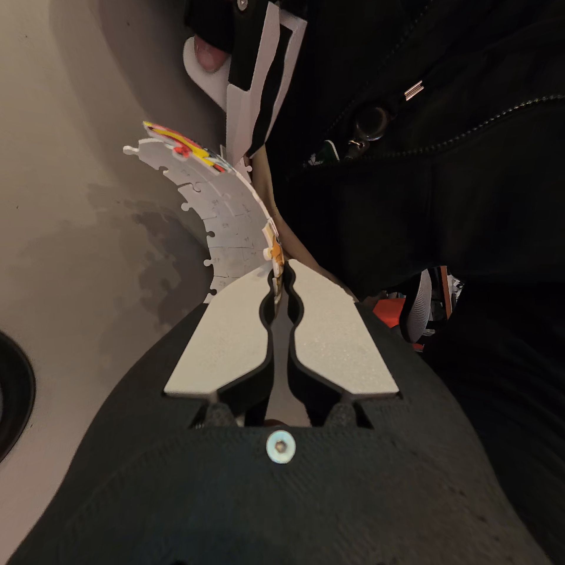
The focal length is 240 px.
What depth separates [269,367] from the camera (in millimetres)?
73

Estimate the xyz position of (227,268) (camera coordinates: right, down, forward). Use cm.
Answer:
(-4.4, -1.1, 18.7)

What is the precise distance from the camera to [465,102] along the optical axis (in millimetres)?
188

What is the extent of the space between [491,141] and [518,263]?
0.11 m

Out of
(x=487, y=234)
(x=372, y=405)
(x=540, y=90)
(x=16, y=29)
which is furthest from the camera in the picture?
(x=487, y=234)

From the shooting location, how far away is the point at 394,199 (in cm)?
22.5

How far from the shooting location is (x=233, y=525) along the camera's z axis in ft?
0.13

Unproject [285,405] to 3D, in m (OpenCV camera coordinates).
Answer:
(0.003, 0.138, 0.266)

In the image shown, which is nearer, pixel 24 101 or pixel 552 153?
pixel 24 101

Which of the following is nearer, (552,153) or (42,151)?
(42,151)

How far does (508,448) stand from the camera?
167mm

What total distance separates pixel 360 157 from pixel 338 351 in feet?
0.66

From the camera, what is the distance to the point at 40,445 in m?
0.12

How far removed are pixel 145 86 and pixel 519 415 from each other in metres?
0.36

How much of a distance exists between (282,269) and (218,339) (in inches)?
2.23

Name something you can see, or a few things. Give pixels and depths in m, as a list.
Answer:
- grey table (61, 214): 0.131 m
- dark zipped jacket (428, 183): 0.205 m

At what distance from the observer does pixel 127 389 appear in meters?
0.06

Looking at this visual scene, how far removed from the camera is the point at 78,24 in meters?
0.14
